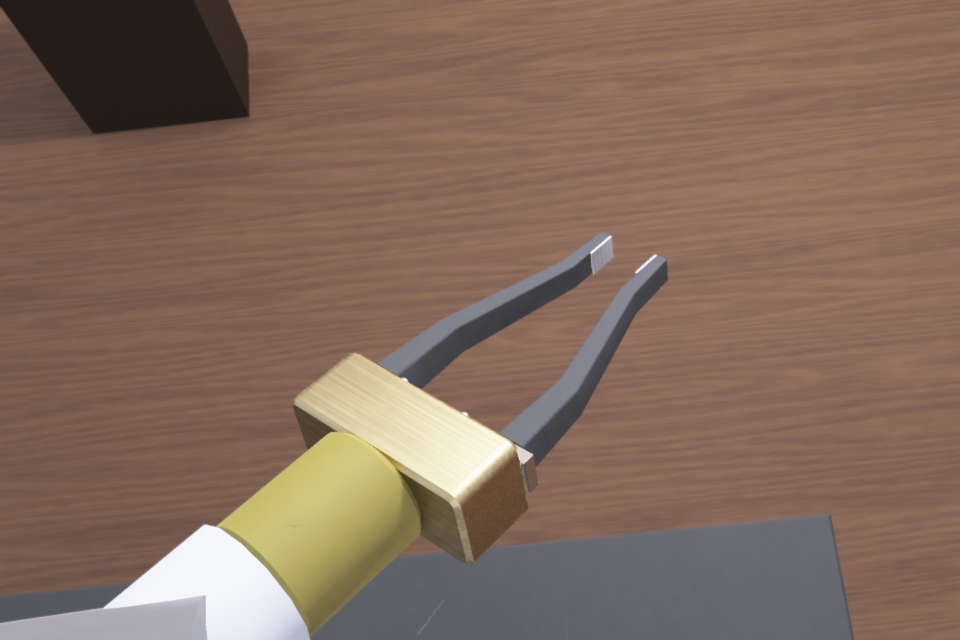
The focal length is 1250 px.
The depth at the surface at (546, 631) is 75.8 cm.
In this image, the depth of the surface at (258, 631) is roughly 43.0 cm.
The depth of the surface at (10, 117) is 186.9 cm.
The z-distance from the camera to the surface at (420, 198) is 177.4 cm.
